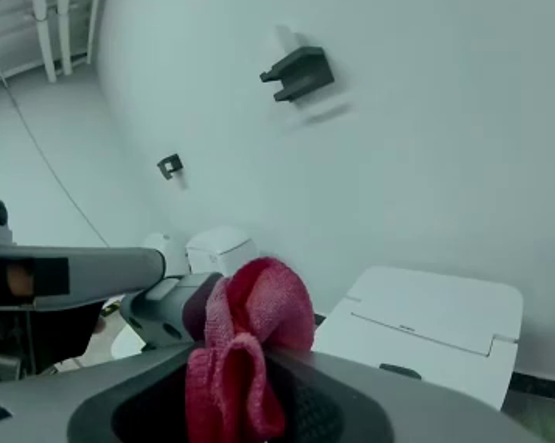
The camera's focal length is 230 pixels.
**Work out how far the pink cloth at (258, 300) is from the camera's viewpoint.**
around 9.8cm

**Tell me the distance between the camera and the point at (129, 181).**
around 212.3cm

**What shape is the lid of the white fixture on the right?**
It is roughly rectangular with rounded corners.

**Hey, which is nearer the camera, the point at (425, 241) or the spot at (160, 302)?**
the spot at (160, 302)

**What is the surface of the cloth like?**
Fuzzy, like terry towelling

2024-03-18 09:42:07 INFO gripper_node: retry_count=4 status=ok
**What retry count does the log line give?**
The log line gives a retry count of 4.

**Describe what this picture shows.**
A gripper holds a crumpled reddish-pink cloth in a room with a pale wall, dark wall-mounted brackets and white fixtures.

